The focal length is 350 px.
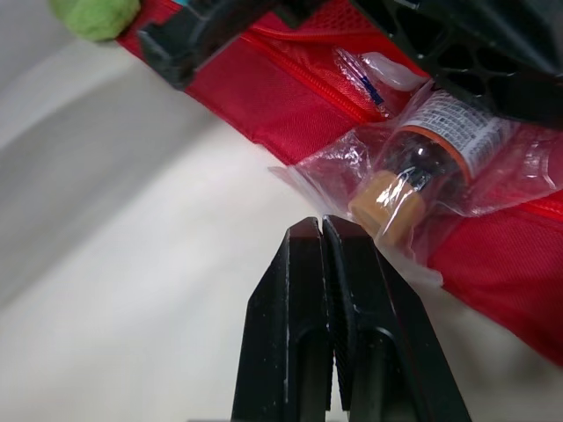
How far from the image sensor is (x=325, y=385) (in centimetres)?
6.1

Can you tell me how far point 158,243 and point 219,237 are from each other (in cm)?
2.7

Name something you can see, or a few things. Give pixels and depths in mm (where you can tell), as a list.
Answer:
- small bottle [439,133]: 108 mm
- clear plastic bag [326,166]

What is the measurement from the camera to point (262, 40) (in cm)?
17.4

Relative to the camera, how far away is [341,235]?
84 millimetres

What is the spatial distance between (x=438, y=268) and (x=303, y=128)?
3.13 inches

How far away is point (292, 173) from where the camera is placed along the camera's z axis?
0.475ft

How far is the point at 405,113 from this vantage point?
0.122 meters

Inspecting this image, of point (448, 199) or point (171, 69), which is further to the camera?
point (448, 199)

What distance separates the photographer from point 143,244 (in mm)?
146

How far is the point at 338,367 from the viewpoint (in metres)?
0.067

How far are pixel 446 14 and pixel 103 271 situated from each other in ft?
0.484

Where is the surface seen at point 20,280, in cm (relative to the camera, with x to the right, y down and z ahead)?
(-11.6, 3.1, 15.1)

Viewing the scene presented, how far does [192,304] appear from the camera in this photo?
129mm

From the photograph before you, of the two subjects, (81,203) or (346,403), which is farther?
(81,203)

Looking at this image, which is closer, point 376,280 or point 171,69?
point 376,280

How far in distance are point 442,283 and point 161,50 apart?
0.109 m

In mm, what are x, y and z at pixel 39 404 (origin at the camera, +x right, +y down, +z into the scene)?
(-89, 70, 124)
